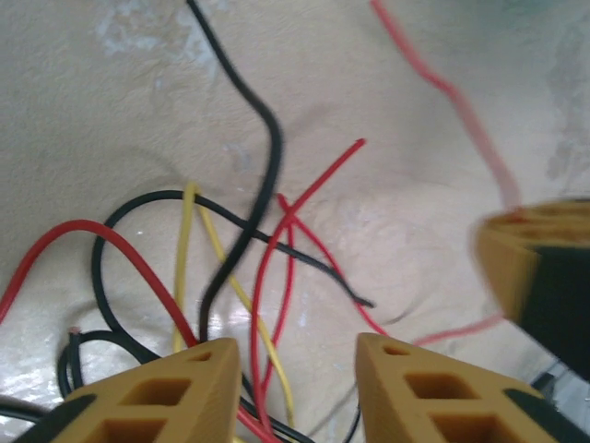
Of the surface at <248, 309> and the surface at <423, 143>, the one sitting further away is the surface at <423, 143>.
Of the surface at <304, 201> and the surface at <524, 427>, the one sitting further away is the surface at <304, 201>.
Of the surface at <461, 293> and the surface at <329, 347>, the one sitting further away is the surface at <461, 293>.
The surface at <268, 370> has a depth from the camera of 0.17 meters.
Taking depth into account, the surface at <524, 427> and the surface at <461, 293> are 0.25 meters apart.
